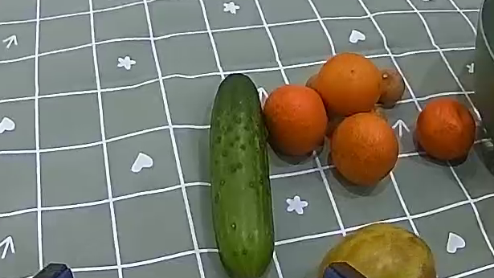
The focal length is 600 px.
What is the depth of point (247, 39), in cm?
48.2
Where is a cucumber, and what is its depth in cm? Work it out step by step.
Position in the image: (236, 149)
Opposite edges: (211, 181), (268, 177)
Apparent span = √((268 − 211)² + (181 − 177)²) = 57 px
Real span ≈ 3.5 cm
Depth = focal length × real span ÷ apparent span = 600 × 3.5 ÷ 57 = 36.8 cm
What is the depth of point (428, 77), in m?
0.456
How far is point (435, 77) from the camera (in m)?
0.456
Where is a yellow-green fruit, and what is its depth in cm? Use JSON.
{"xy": [393, 257], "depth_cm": 28.6}
